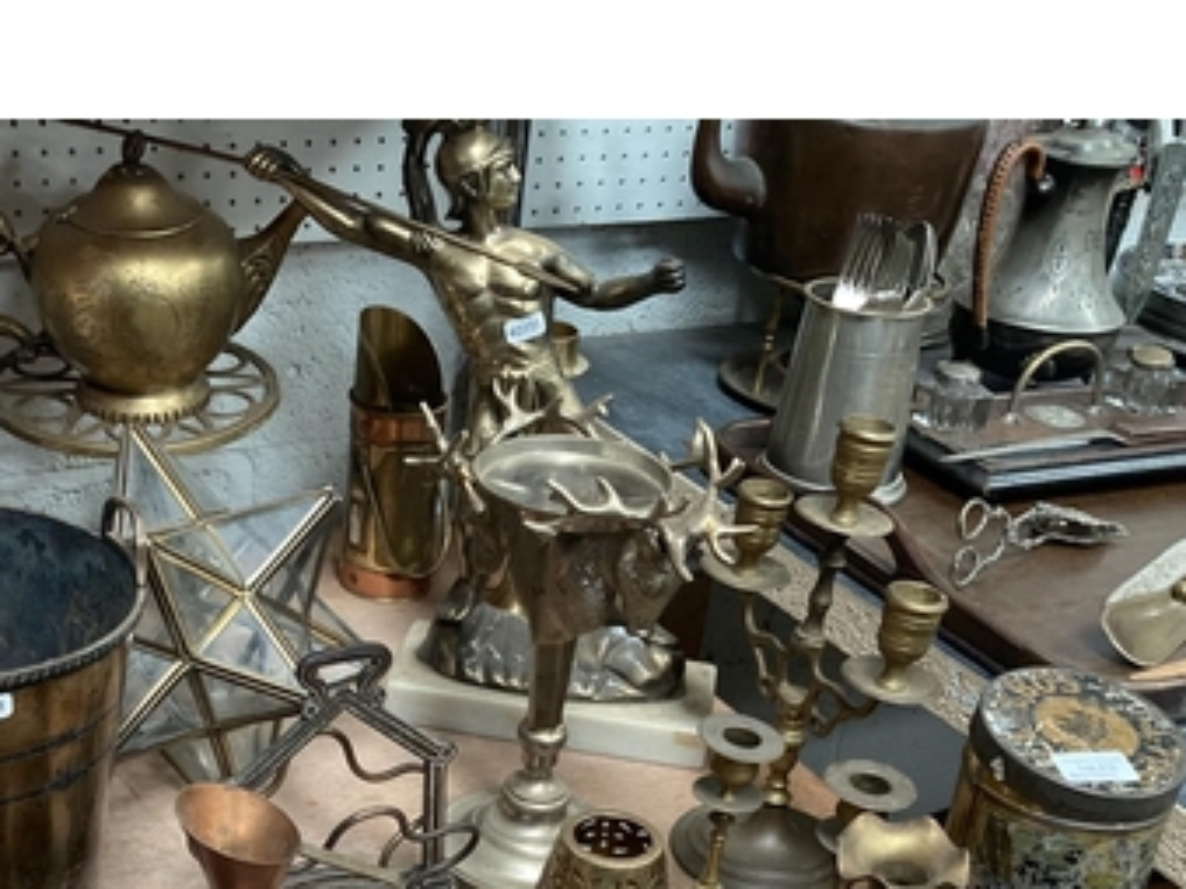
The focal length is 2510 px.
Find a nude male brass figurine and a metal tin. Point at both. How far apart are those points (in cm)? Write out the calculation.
Nude male brass figurine: at (505, 376), depth ≈ 153.0 cm
Metal tin: at (1051, 862), depth ≈ 125.7 cm
Offset across the image ≈ 38.7 cm
Depth offset = 153.0 − 125.7 = 27.3 cm
Total distance = √(offset across the image² + depth offset²) = √(38.7² + 27.3²) = 47.4 cm
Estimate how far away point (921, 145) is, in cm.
169.9
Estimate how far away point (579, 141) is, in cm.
180.8
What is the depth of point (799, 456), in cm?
165.5
